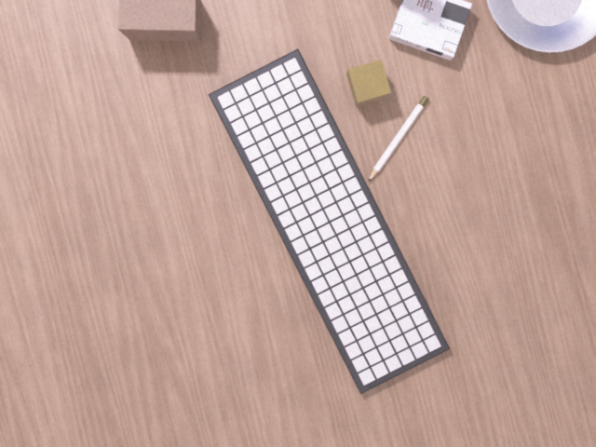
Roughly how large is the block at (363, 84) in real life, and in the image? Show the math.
Real size: about 4.7 cm
Opposite edges: (350, 88), (386, 77)
Size in the image = sqrt((386 - 350)^2 + (88 - 77)^2) = 38 px
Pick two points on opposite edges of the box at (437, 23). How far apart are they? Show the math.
Real size: about 8.5 cm
Opposite edges: (398, 10), (462, 32)
Size in the image = sqrt((462 - 398)^2 + (32 - 10)^2) = 68 px
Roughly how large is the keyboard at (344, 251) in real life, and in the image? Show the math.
Real size: about 43.1 cm
Opposite edges: (253, 72), (405, 371)
Size in the image = sqrt((405 - 253)^2 + (371 - 72)^2) = 335 px
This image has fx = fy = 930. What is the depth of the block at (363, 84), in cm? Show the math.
Distance = focal length * real size / size in the image = 930 * 4.7 / 38 = 115.0 cm
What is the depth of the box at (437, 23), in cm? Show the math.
Distance = focal length * real size / size in the image = 930 * 8.5 / 68 = 116.2 cm
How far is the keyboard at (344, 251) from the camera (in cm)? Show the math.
Distance = focal length * real size / size in the image = 930 * 43.1 / 335 = 119.7 cm
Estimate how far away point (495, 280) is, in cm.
121.0
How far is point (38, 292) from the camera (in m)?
1.210
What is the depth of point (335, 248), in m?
1.192
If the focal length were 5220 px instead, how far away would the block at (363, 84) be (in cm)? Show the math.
Distance = focal length * real size / size in the image = 5220 * 4.7 / 38 = 645.6 cm
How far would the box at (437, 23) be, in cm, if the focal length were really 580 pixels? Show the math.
Distance = focal length * real size / size in the image = 580 * 8.5 / 68 = 72.5 cm
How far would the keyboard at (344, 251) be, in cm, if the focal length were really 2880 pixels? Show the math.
Distance = focal length * real size / size in the image = 2880 * 43.1 / 335 = 370.5 cm
